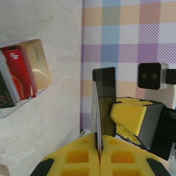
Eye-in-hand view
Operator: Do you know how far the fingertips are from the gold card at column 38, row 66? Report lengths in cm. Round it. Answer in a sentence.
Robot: The gold card at column 38, row 66 is 21 cm away.
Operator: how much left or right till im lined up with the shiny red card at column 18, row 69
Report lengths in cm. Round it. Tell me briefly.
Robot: 13 cm to the left, roughly.
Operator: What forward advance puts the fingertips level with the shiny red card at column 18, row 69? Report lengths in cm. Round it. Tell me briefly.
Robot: Roughly 15 cm.
